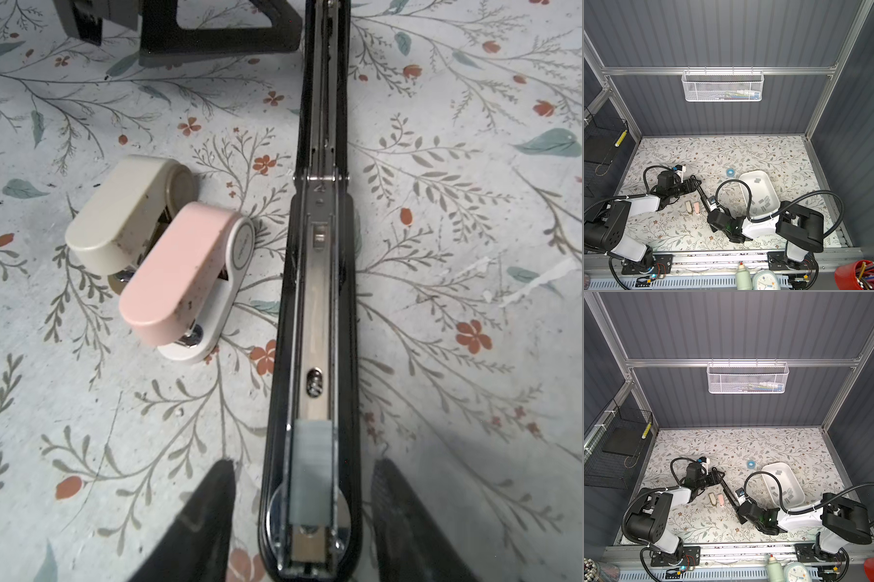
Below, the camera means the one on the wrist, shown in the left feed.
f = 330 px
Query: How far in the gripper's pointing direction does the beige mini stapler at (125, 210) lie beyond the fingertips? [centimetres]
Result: approximately 7.6 cm
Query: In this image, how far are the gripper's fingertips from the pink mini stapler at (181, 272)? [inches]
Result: approximately 3.1 in
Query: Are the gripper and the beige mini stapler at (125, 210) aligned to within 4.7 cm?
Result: no
